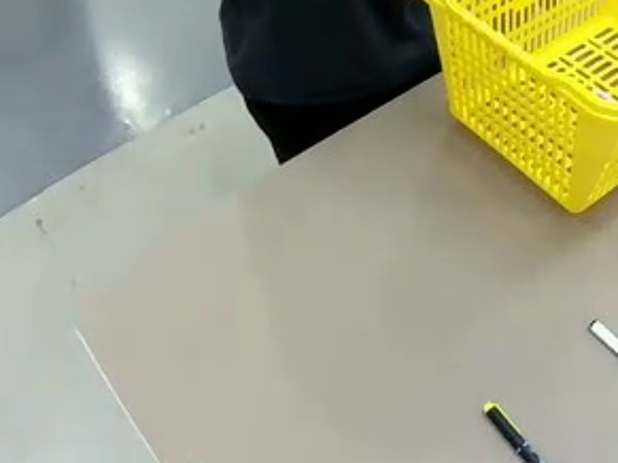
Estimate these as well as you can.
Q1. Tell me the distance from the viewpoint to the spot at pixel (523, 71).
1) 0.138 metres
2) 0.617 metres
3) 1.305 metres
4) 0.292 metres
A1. 2) 0.617 metres

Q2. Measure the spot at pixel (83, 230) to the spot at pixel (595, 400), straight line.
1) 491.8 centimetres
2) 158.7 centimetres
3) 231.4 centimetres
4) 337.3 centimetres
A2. 2) 158.7 centimetres

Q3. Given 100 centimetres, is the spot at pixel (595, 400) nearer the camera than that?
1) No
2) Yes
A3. 2) Yes

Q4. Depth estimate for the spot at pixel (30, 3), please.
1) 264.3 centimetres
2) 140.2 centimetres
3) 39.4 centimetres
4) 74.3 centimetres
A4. 1) 264.3 centimetres

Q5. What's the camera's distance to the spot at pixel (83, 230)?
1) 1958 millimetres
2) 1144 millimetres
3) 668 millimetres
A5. 1) 1958 millimetres

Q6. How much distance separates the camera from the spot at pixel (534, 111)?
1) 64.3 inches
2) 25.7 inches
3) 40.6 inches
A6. 2) 25.7 inches

